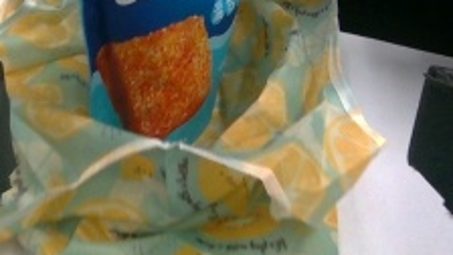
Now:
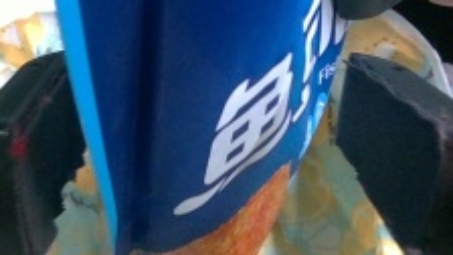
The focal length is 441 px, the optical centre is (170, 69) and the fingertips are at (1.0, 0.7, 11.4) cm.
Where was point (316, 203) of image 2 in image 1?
[251, 94]
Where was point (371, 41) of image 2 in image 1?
out of view
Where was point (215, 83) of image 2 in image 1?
out of view
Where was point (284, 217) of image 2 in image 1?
[226, 101]
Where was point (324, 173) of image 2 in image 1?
[260, 80]
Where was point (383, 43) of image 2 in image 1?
out of view
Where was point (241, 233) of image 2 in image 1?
[170, 55]
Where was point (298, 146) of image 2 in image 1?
[207, 8]
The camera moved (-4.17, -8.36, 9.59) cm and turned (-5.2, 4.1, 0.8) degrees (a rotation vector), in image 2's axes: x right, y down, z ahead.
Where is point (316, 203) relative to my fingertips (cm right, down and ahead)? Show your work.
In image 1: (251, 94)
Lens distortion: small
Without the rotation = (251, 94) rotated by (5.2, -4.1, -0.8) degrees = (219, 53)
Shift in y = 53 - 203 = -150 px
Pixels from centre = 53 - 69 = -16 px
Depth = (focal length · move down - pixels from centre · move ahead) / shift = (441 · (-8.36) - (-16) · 9.59) / (-150) = (-3686.76 - (-153.44)) / (-150) = -3533.32 / (-150) = 23.6 cm
Right of the camera = (x - centre x) · depth / focal length = (316 - 170) · 23.6 / 441 = 7.8 cm
Down from the camera = (y - centre y) · depth / focal length = (203 - 69) · 23.6 / 441 = 7.2 cm
From the fingertips = (right, down, depth) - fingertips = (7.8, 7.2, 23.6) - (1.0, 0.7, 11.4) = (6.8, 6.5, 12.2) cm
Between the fingers? no
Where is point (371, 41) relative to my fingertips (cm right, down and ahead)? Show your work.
In image 1: out of view, so can't triangulate
Estimated depth ≈ 23.1 cm
Right of the camera = (x - centre x) · depth / focal length = (371 - 170) · 23.1 / 441 = 10.5 cm
Down from the camera = (y - centre y) · depth / focal length = (41 - 69) · 23.1 / 441 = -1.5 cm
From the fingertips = (right, down, depth) - fingertips = (10.5, -1.5, 23.1) - (1.0, 0.7, 11.4) = (9.5, -2.2, 11.7) cm
Between the fingers? no
